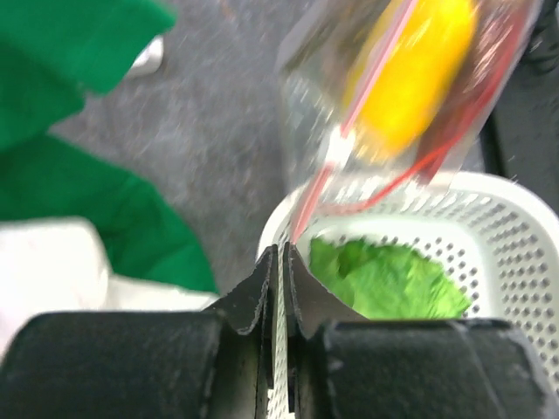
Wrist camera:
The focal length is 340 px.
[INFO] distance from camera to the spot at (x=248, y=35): 42.2 centimeters
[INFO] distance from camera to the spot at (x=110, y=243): 34.9 centimeters
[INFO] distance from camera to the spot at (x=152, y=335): 3.4 centimeters
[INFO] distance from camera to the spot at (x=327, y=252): 27.0 centimeters
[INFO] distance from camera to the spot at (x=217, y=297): 35.9 centimeters
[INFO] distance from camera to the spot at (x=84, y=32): 14.1 centimeters
